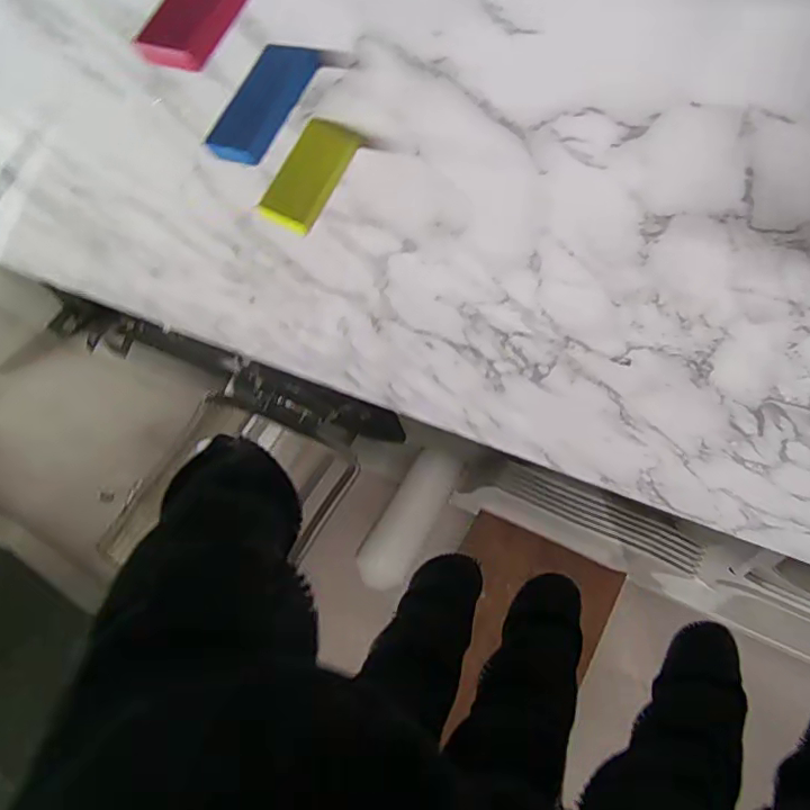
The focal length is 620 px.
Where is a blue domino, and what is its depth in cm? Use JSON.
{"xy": [253, 116], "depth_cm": 19.6}
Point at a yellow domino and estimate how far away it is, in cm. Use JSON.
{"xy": [298, 192], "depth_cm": 22.7}
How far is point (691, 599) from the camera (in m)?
0.566
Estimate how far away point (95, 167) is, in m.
0.377
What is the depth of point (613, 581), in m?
0.586
